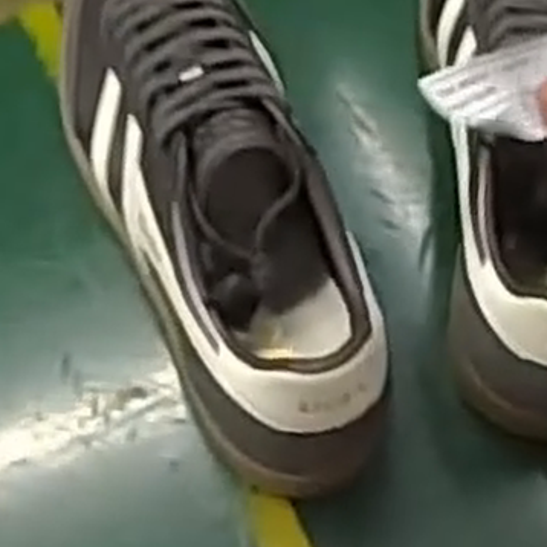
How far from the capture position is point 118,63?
1.760 ft

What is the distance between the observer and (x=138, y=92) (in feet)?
1.669

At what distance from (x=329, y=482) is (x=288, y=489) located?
0.017m

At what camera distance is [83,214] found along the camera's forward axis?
575 mm

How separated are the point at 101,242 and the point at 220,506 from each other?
0.448 feet

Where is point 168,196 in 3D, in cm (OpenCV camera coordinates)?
(-4.2, -3.1, 48.3)

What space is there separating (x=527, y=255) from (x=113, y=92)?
0.198 metres

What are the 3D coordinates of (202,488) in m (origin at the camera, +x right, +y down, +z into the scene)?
(-0.030, 0.090, 0.521)

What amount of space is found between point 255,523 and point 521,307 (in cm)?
14.5

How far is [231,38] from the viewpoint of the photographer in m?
0.517

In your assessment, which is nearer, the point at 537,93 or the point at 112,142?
the point at 537,93

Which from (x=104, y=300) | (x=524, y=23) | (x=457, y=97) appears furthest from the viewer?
(x=104, y=300)

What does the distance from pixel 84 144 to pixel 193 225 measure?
0.341 ft

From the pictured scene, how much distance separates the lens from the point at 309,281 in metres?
0.528

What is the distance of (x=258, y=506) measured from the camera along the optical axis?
51.8 centimetres

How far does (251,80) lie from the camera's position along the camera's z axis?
0.496 m

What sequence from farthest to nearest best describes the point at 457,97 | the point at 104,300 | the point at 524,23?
1. the point at 104,300
2. the point at 524,23
3. the point at 457,97

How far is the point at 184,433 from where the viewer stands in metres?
0.532

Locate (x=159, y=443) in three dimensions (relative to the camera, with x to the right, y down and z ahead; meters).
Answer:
(-0.049, 0.073, 0.530)

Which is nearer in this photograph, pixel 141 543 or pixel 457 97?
pixel 457 97

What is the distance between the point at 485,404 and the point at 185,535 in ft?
0.453

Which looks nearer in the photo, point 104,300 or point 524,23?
point 524,23

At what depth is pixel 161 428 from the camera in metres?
0.533
